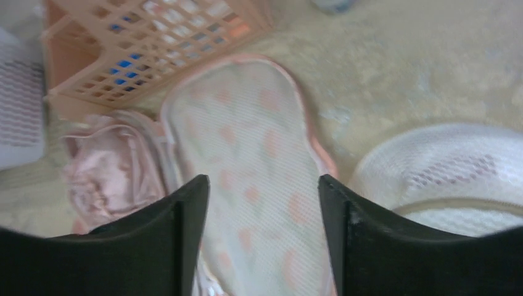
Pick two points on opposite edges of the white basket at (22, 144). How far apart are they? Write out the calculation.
Physical span ≈ 20.1 cm
Opposite edges: (22, 44), (22, 164)
Apparent span = 164 − 44 = 120 px
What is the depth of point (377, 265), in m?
0.072
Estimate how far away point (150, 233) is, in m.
0.075
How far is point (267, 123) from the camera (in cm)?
29.5
